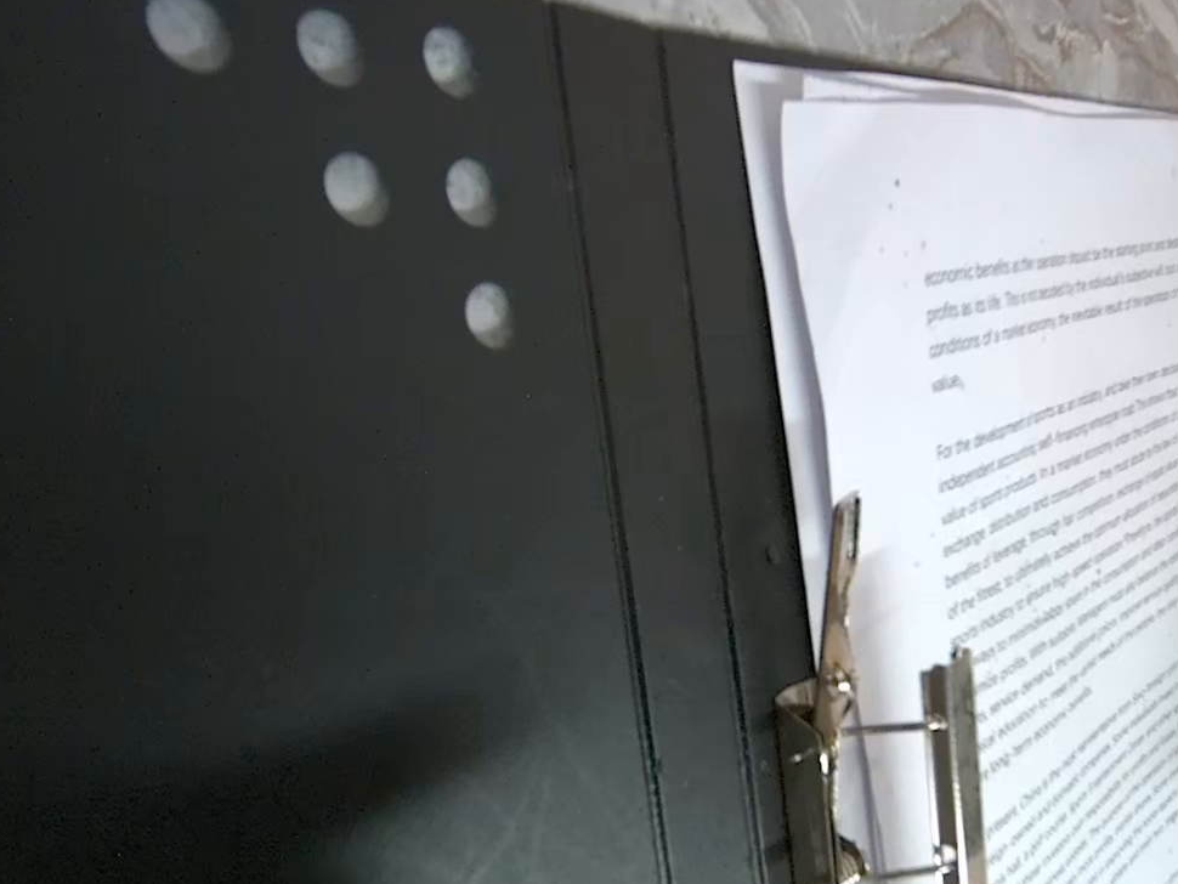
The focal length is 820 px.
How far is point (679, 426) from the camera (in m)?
0.133
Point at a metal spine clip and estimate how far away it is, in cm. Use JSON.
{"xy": [816, 706], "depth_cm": 14.9}
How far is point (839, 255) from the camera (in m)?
0.148
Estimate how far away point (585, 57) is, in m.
0.118
